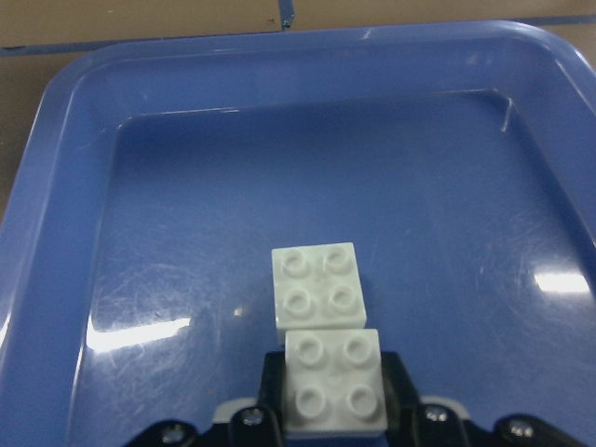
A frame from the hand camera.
Nearer to camera: pixel (10, 316), or the blue tray located at (279, 38)? -> pixel (10, 316)
Nearer to camera: pixel (544, 285), or pixel (291, 333)? -> pixel (291, 333)
Nearer to camera: pixel (432, 360), or pixel (389, 394)? -> pixel (389, 394)
is the camera less than 7 centimetres away from pixel (223, 411)
Write 1 for yes and 0 for no. -> 0
